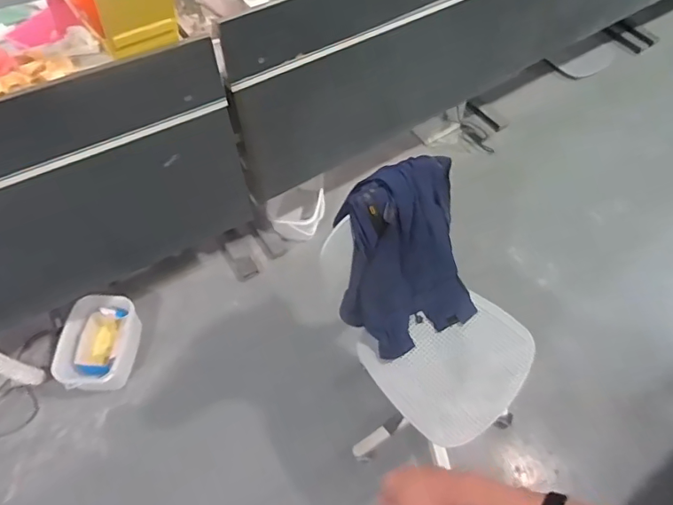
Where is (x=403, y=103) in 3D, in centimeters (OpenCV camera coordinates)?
(27.4, -60.1, 199.3)

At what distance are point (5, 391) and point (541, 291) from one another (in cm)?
181.6

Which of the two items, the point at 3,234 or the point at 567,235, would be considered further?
the point at 567,235

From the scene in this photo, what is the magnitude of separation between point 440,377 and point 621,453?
2.989 feet

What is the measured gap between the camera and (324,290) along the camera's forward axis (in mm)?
1674

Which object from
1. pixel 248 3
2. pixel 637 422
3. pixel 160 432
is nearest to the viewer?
pixel 248 3

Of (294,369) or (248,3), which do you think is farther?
(294,369)

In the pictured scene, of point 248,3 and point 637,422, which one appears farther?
point 637,422

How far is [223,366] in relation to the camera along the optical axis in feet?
6.005

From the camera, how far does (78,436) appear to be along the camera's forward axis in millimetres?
1632

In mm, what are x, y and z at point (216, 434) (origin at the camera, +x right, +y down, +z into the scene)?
(-418, 641, 1808)

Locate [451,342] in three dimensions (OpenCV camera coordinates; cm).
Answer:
(27.8, 21.5, 118.0)

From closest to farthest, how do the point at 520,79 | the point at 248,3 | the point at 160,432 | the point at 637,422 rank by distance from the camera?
the point at 248,3 < the point at 637,422 < the point at 160,432 < the point at 520,79

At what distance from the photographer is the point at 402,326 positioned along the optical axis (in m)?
1.172

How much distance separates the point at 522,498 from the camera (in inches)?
20.01

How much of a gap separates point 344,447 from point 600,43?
2.040 metres

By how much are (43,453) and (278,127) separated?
1261mm

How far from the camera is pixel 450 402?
1.118 m

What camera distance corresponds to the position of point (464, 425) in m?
1.089

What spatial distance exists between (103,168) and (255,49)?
3.046 feet

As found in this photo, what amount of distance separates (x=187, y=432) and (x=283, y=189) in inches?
35.77

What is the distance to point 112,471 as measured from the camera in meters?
1.662

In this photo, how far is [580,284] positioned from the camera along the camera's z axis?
5.692 ft
